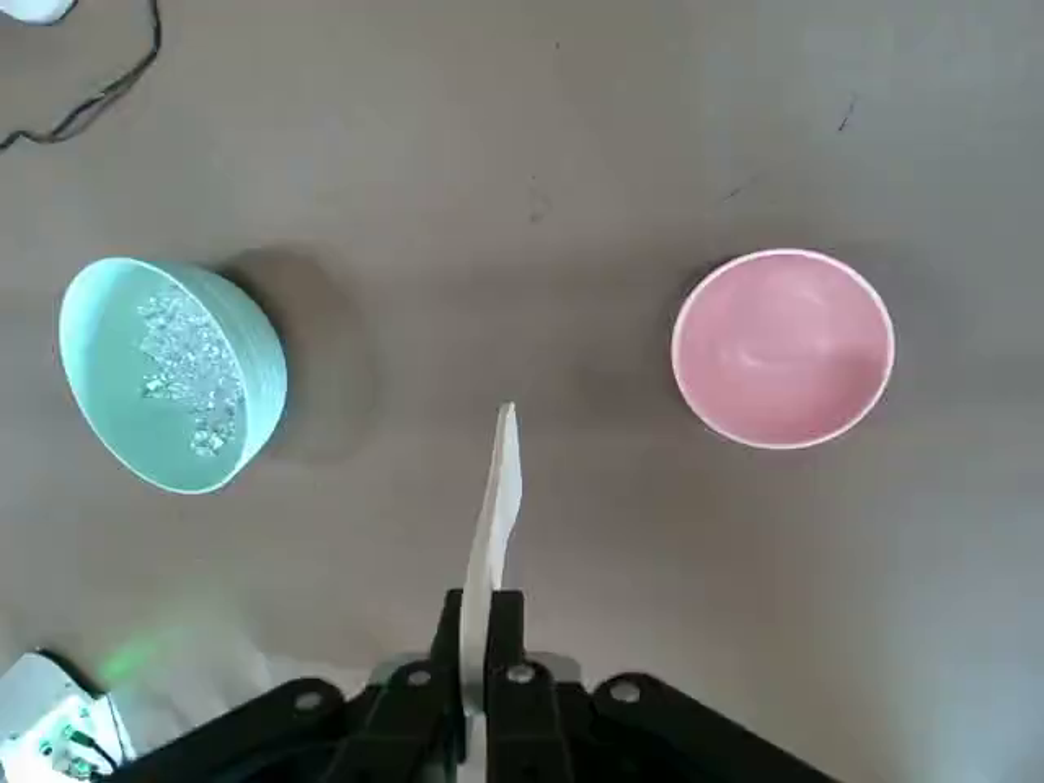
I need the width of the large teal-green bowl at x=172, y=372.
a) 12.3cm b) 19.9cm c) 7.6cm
b
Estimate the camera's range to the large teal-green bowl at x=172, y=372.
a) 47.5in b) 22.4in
b
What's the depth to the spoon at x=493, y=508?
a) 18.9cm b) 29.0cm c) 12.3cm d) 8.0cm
a
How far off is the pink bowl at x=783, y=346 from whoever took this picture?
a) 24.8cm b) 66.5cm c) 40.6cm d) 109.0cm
c
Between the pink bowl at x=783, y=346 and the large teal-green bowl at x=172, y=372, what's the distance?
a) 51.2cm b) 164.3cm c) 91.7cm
a
